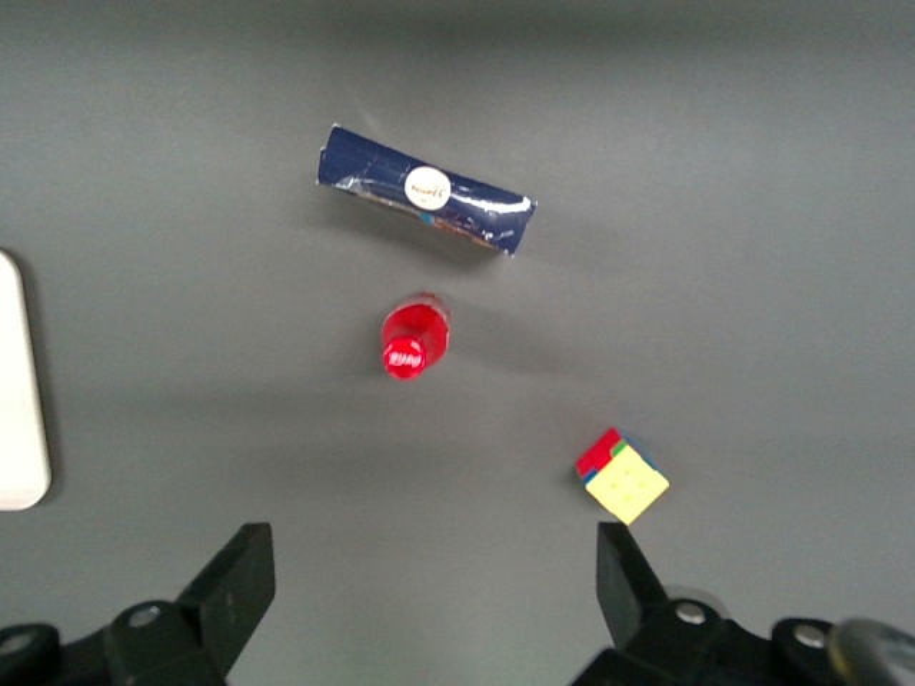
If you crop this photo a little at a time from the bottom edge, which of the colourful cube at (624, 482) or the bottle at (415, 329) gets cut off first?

the colourful cube

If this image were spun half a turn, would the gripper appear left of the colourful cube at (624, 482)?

no

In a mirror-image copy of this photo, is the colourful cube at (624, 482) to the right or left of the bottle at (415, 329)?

left

